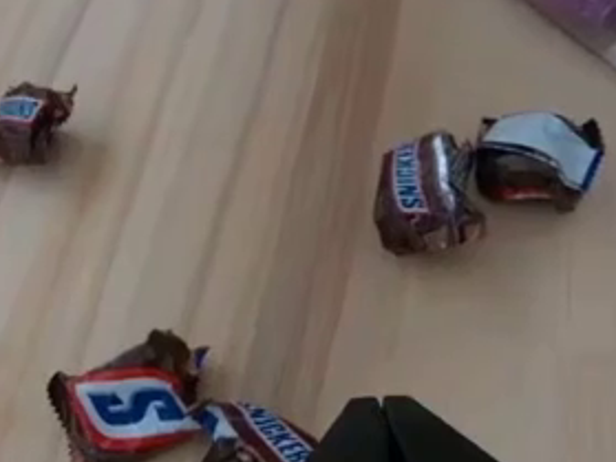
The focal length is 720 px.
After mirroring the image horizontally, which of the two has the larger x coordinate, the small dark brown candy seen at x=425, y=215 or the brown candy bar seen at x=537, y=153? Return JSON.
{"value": "the small dark brown candy"}
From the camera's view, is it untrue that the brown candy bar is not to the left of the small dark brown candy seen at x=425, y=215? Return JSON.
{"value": "no"}
